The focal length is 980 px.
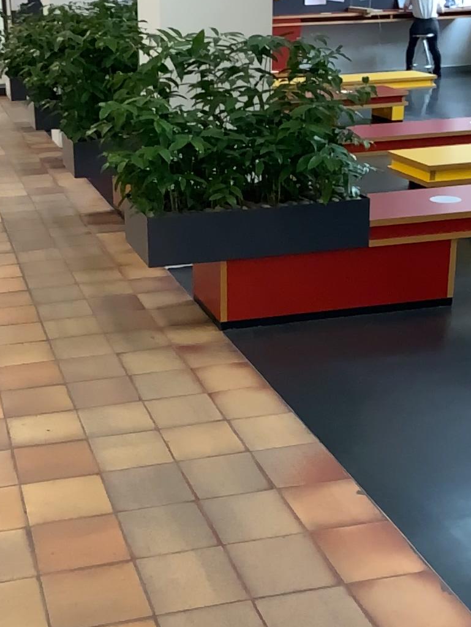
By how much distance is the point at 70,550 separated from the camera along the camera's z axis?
266 cm

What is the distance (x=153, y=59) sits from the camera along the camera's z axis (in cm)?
426

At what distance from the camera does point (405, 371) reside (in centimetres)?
385

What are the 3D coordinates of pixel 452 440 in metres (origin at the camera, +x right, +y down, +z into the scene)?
(0.71, 0.42, 3.30)

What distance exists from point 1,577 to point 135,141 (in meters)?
2.11

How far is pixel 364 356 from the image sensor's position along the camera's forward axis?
13.1ft

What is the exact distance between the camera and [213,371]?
3.86 meters

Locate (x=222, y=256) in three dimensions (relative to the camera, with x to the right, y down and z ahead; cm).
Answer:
(-6, -24, 411)

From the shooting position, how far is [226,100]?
4.14 m

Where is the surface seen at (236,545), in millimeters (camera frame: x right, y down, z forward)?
(1, 636, 2696)

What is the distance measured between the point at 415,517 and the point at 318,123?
1907mm

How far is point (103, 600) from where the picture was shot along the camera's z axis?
2.44m

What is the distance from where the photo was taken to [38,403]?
355 cm

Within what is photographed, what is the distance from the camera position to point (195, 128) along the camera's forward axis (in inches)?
160

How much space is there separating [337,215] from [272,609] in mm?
2229
